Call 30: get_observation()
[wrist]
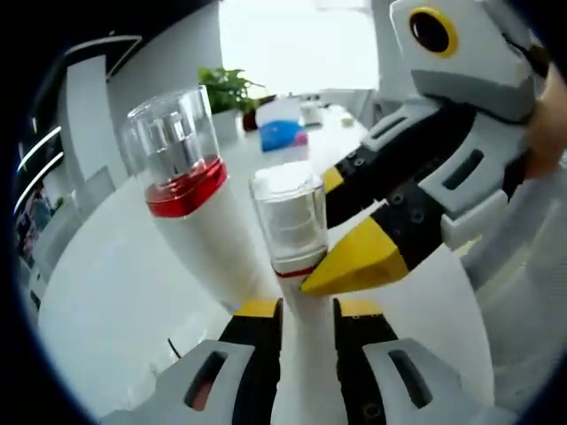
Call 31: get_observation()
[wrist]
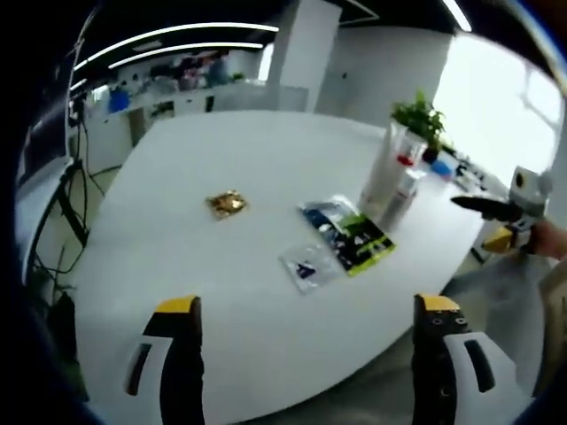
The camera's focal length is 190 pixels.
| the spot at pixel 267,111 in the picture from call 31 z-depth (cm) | 98 |
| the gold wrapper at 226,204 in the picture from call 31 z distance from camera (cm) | 31 |
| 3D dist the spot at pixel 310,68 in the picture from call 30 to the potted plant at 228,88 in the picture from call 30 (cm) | 151 |
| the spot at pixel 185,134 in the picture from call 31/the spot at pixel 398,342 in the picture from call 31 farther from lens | spot at pixel 185,134 in the picture from call 31 |
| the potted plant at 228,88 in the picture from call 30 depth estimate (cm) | 60 |
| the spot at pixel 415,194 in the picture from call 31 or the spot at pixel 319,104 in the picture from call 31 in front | spot at pixel 415,194 in the picture from call 31 |
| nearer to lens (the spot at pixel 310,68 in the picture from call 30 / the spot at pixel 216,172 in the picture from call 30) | spot at pixel 216,172 in the picture from call 30 |
